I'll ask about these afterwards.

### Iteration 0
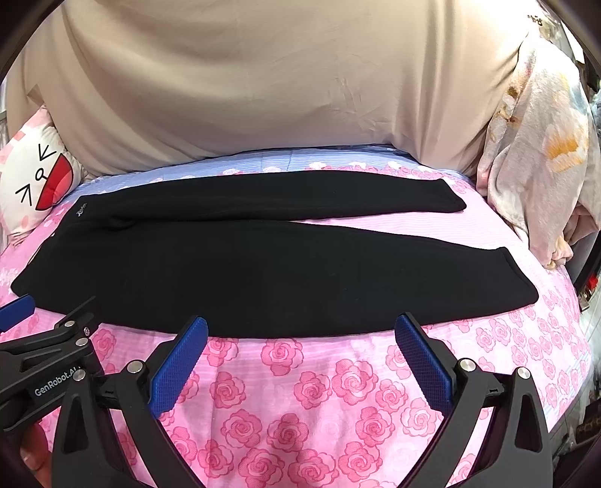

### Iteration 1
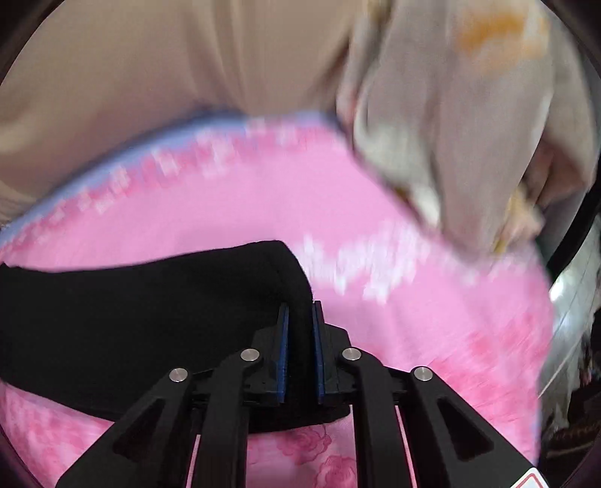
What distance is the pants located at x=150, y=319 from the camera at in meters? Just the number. 0.17
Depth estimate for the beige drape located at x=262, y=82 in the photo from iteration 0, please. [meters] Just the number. 0.35
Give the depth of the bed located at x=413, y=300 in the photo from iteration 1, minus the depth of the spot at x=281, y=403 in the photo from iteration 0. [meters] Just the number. 0.05
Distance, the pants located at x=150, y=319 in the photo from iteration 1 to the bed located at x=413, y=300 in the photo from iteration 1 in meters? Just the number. 0.25
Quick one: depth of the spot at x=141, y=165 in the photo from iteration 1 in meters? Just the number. 0.37
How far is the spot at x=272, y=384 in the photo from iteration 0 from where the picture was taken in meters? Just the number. 0.16
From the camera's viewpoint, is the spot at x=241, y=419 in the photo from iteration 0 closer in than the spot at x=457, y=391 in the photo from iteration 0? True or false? False
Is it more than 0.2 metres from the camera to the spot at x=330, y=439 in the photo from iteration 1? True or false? False
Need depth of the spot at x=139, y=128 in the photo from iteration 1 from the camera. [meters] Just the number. 0.33
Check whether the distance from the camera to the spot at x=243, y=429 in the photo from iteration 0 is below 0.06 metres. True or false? False
